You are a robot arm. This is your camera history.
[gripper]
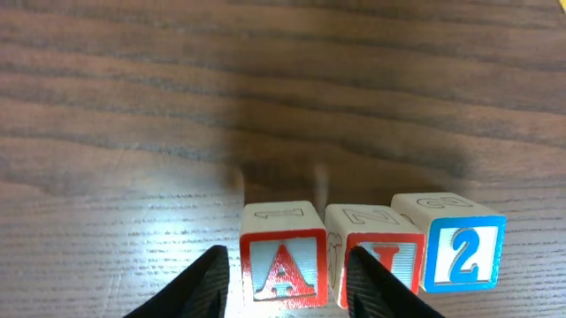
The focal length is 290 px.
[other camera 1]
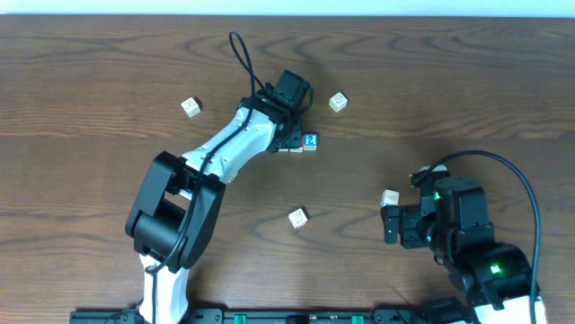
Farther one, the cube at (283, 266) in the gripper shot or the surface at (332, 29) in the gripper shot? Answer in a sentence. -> Ranking the cube at (283, 266) in the gripper shot and the surface at (332, 29) in the gripper shot by depth, the farther comes out as the surface at (332, 29) in the gripper shot.
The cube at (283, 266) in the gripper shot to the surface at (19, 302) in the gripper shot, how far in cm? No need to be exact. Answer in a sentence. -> The distance separating the cube at (283, 266) in the gripper shot and the surface at (19, 302) in the gripper shot is roughly 12 centimeters.
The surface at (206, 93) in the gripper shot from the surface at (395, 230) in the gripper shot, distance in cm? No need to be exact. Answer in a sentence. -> Between the surface at (206, 93) in the gripper shot and the surface at (395, 230) in the gripper shot, the distance is 9 centimeters.
